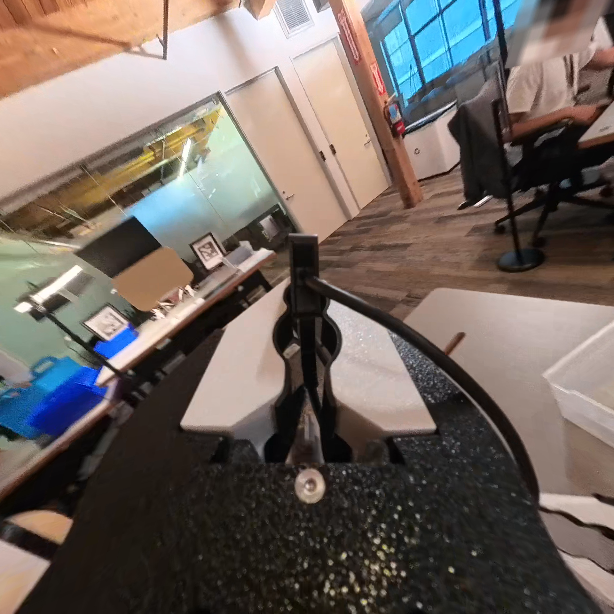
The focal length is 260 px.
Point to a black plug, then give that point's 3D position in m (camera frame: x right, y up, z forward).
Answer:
[302,255], at (-0.002, 0.021, 0.107)

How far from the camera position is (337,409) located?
7.0 centimetres

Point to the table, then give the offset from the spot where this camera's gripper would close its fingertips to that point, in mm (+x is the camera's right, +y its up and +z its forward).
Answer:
(498, 332), offset (426, -72, 422)

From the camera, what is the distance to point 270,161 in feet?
12.386

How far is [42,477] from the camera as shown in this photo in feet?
4.514

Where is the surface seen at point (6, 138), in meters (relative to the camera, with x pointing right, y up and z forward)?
(-2.876, 1.613, 2.468)

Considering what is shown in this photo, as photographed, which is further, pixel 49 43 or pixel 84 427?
pixel 49 43

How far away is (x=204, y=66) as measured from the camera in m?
3.152

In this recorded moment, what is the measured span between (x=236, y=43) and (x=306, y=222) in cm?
234.8

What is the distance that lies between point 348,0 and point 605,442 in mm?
3891

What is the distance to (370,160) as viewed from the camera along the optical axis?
463.0 centimetres

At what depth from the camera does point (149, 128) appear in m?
3.028

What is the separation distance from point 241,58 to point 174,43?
786mm

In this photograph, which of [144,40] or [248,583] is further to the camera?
[144,40]

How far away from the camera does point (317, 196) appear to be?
425.8 centimetres

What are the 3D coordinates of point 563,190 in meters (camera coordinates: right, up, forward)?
(1.714, 0.782, 1.723)

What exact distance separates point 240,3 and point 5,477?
5033 millimetres

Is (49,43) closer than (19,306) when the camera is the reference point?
No

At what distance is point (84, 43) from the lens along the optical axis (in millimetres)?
2552
